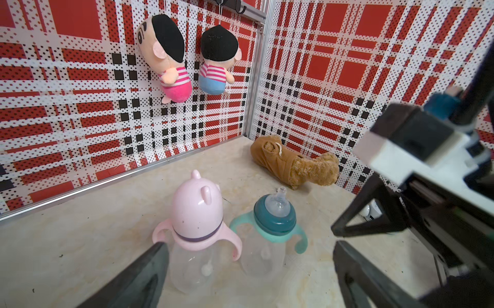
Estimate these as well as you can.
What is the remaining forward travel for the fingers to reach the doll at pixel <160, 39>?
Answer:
about 35.3 cm
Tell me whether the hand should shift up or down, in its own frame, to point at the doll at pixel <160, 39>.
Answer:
up
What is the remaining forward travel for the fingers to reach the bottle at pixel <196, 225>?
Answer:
about 8.6 cm
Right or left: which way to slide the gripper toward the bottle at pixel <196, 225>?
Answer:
left
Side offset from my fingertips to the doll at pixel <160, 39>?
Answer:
18.3 cm to the left
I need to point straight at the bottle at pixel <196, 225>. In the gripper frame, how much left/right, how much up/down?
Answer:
6.3 cm to the left, 7.8 cm down
